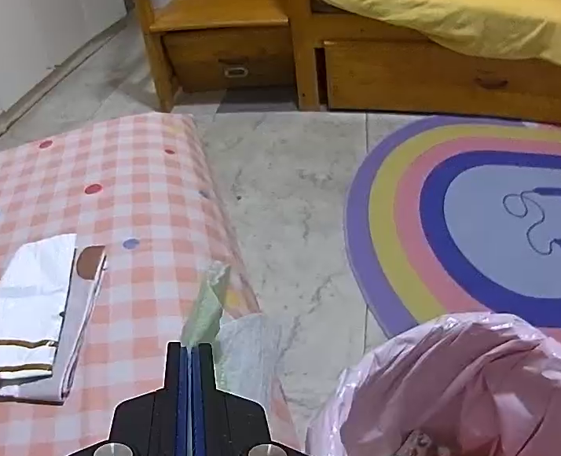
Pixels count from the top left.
Note to self: check how much farther point (96, 31) is from the camera than point (474, 135). -> 0.84m
Which is nearest the camera out of point (283, 129) and point (60, 380)? -> point (60, 380)
Where along the depth axis is point (217, 3), counting from the camera? -> 1.40m
How far does point (488, 246) lie from the point of view of this shot? -> 0.90m
How far is point (217, 3) located from point (60, 380)? -> 1.41m
